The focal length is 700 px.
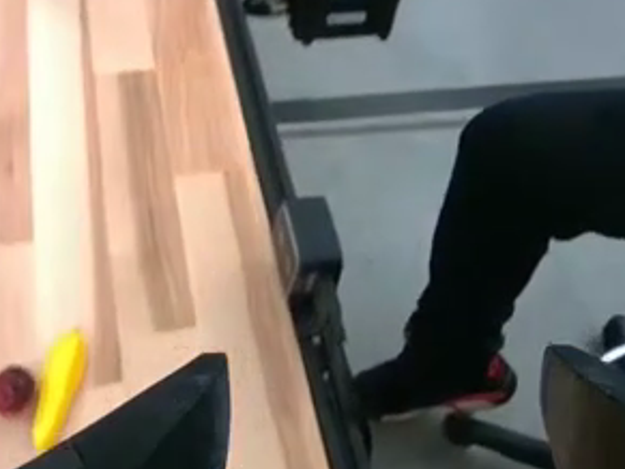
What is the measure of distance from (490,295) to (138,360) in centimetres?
65.3

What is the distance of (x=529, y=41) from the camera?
6.267 feet

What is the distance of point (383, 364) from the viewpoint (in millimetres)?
1197

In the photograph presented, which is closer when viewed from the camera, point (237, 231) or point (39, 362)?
point (39, 362)

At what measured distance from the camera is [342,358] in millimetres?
379

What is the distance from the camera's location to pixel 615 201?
0.720m

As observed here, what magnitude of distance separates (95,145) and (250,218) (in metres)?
0.117

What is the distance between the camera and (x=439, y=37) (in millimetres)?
1874

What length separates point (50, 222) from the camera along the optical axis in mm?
426

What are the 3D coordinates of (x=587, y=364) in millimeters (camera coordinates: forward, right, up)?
(96, 38, -18)

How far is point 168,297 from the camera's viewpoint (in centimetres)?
40.6

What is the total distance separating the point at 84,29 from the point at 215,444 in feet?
1.626

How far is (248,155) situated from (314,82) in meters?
1.287

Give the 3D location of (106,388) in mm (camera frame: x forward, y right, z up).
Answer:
(370, -110, -82)

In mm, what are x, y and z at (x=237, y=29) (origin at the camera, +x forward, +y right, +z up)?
(544, -58, 158)

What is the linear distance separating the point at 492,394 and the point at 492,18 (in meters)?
1.209

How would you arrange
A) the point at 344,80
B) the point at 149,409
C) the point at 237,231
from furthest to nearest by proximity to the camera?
the point at 344,80 > the point at 237,231 > the point at 149,409

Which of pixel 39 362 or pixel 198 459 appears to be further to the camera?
pixel 39 362

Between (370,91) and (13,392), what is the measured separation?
1.469m

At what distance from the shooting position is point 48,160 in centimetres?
45.2

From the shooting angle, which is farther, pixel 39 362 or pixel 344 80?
pixel 344 80

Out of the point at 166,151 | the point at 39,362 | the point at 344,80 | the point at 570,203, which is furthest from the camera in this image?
the point at 344,80

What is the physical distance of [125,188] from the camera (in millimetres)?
447
